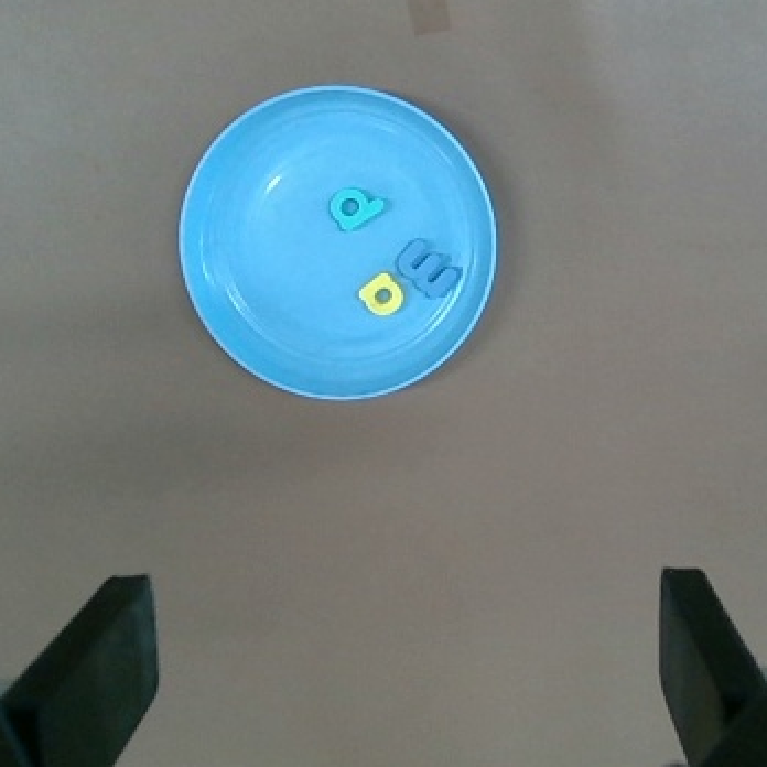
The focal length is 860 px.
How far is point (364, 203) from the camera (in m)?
0.548
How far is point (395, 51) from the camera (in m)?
0.542
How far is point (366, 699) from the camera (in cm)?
60.9
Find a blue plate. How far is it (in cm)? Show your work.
Position in the image: (338, 228)
Edges: (181, 242), (494, 242)
Apparent span = 494 - 181 = 313 px
True span: about 19.7 cm
Distance = focal length * true span / apparent span = 860 * 19.7 / 313 = 54.1 cm
